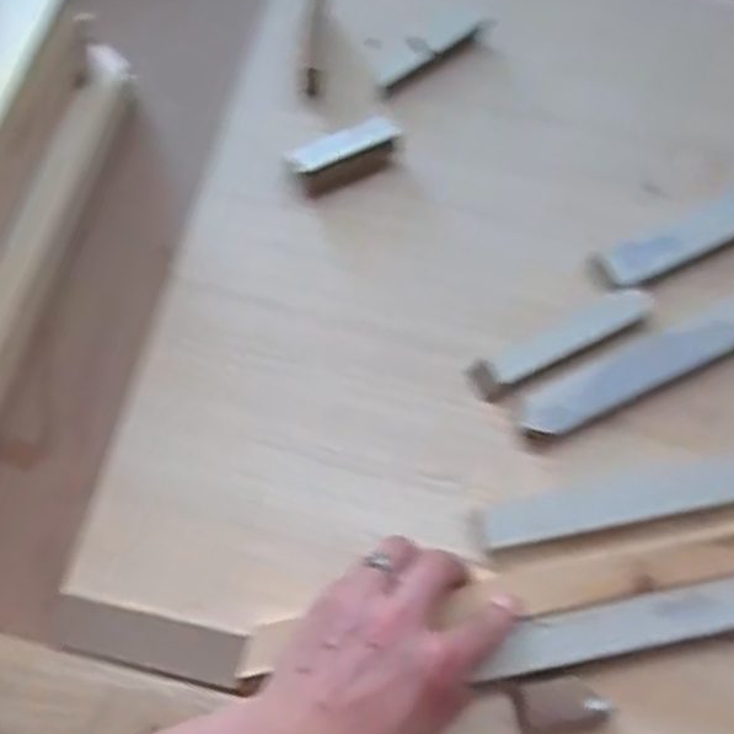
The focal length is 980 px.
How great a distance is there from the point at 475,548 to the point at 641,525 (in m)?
0.101

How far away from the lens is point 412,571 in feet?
1.734

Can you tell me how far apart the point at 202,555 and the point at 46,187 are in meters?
0.269

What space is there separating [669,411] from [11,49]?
1.556 ft

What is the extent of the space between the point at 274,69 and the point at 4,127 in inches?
8.33

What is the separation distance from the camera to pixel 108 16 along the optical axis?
2.443 ft

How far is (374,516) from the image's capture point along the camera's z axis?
0.604 meters

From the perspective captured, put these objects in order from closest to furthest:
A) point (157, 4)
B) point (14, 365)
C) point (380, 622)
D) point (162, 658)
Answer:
point (380, 622), point (162, 658), point (14, 365), point (157, 4)

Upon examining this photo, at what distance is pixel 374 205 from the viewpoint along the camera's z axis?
0.689 metres

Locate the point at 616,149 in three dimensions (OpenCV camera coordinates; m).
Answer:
(0.214, -0.187, 0.840)

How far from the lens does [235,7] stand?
805 mm

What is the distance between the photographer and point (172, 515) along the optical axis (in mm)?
592

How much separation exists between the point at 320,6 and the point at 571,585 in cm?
44.8

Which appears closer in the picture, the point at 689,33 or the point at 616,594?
the point at 616,594

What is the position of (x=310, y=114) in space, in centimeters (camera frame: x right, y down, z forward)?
(-4.1, -18.3, 70.3)

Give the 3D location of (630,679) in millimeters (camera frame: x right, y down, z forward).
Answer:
(150, 178, 566)

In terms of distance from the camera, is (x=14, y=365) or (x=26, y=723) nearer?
(x=26, y=723)

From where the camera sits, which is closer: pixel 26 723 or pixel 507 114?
pixel 26 723

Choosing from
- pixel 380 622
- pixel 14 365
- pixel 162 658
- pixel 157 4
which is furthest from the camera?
pixel 157 4

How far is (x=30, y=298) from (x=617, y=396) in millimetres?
386

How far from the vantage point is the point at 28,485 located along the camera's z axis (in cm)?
60.0

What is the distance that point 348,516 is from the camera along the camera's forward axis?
603mm

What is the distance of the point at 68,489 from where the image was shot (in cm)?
61.3
